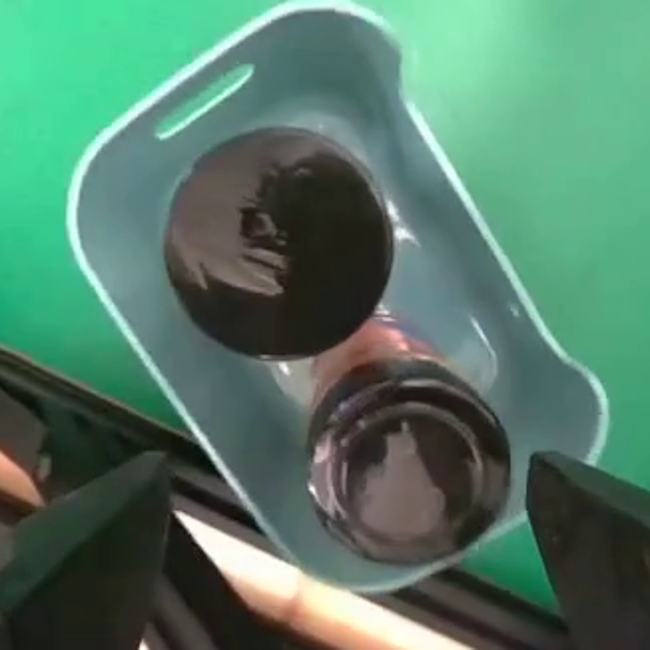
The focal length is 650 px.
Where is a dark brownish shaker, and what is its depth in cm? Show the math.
Position in the image: (409, 439)
Opposite edges: (323, 519), (464, 384)
Size in the image = √((464 - 323)² + (519 - 384)²) = 195 px
Physical size ≈ 4.3 cm
Distance = focal length × physical size / size in the image = 650 × 4.3 / 195 = 14.3 cm
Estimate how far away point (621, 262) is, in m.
0.23
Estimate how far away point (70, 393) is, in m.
0.25
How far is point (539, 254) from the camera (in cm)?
23.6
